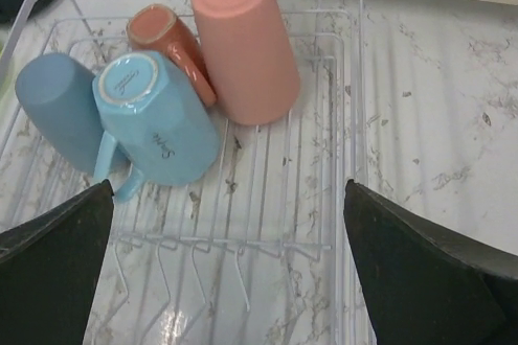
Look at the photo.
<question>To switch this shot from landscape to portrait, suppose you rotate it a quarter turn to the left, counterclockwise. Would the light-blue cup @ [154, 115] then sit below or above the salmon-pink mug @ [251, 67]?
(1) below
(2) above</question>
<answer>(1) below</answer>
<question>In the picture, is moving to the light-blue cup from the centre a move towards or away from the right edge?
(1) towards
(2) away from</question>
<answer>(2) away from</answer>
